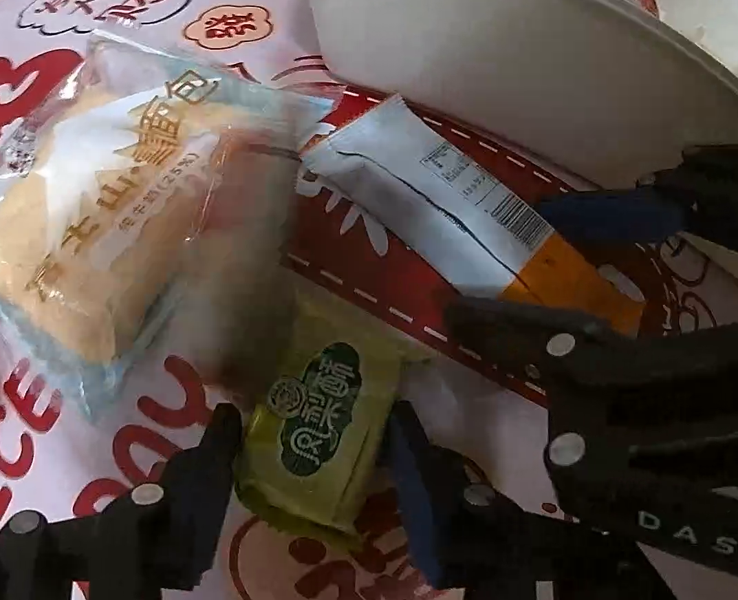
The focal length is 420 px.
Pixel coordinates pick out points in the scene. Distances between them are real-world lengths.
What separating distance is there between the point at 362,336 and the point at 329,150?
7.5cm

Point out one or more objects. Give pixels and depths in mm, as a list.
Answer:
- bagged bread (102, 227): 116 mm
- green snack packet (324, 433): 109 mm
- white bin (447, 14): 116 mm

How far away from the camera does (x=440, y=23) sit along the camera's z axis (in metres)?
0.12

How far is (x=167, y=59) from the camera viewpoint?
0.469 ft

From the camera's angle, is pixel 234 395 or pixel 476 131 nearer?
pixel 234 395

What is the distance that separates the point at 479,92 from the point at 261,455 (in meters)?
0.14

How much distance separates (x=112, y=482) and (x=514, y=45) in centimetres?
19.8

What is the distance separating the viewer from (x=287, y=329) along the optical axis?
0.12 meters

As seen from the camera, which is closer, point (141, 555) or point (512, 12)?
point (141, 555)

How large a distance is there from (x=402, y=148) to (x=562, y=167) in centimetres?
7.8

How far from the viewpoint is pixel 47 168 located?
12.5 centimetres

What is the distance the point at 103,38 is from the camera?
0.462 feet

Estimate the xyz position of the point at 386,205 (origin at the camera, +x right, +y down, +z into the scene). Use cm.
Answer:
(0.7, -3.3, 14.8)

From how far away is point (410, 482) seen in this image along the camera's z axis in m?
0.09

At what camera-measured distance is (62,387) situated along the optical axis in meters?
0.12

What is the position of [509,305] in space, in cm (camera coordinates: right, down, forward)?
(4.1, 0.1, 11.9)

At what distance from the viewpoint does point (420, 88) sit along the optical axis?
0.16 meters

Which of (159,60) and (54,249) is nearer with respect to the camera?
(54,249)
